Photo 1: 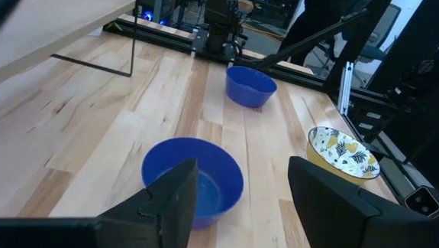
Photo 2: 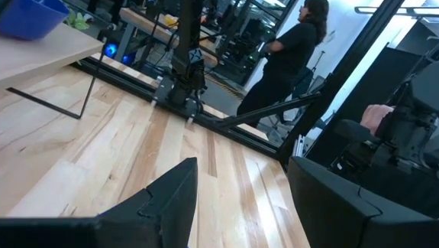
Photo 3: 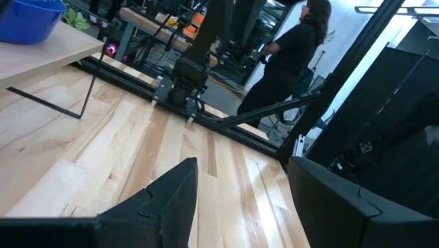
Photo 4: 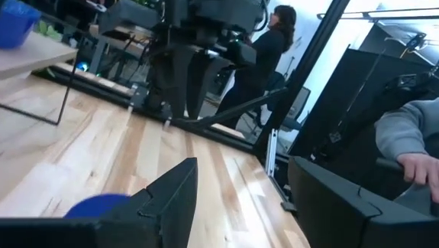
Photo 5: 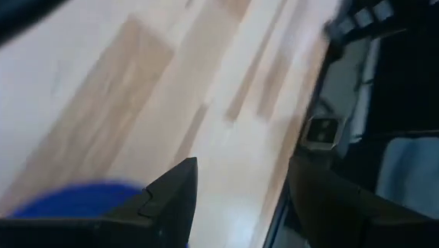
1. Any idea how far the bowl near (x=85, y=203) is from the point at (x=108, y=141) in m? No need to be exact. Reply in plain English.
That's roughly 0.05 m.
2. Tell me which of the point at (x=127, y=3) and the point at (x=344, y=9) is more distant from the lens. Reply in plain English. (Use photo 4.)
The point at (x=344, y=9), by depth.
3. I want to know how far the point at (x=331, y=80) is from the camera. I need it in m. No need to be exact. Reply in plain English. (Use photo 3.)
Approximately 0.68 m.
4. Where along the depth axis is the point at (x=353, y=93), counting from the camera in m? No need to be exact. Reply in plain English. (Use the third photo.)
About 2.92 m from the camera.
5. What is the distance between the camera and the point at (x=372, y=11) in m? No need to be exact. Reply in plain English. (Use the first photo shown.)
0.62 m from the camera.
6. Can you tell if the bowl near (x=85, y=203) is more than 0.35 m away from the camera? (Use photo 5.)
no
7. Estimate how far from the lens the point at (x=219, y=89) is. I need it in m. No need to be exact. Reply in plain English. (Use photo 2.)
The depth is 3.54 m.
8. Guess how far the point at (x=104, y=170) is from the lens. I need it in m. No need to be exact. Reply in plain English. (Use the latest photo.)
About 0.19 m from the camera.
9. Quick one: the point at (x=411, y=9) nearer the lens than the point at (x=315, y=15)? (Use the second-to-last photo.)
yes
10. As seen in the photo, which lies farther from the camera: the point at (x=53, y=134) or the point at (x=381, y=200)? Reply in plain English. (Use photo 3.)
It would be the point at (x=53, y=134).
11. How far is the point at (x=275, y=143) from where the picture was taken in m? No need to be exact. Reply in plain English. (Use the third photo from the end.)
It's about 0.84 m away.
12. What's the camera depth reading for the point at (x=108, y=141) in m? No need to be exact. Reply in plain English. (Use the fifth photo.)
Maybe 0.19 m.
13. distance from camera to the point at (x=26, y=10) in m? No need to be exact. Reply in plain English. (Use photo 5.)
0.16 m.
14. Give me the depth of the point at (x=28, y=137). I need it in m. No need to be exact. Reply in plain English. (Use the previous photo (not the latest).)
I'd say 0.41 m.
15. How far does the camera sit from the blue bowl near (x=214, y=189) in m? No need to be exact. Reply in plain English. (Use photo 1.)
Maybe 0.33 m.
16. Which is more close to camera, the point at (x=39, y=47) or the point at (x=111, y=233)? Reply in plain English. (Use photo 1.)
The point at (x=111, y=233) is closer to the camera.
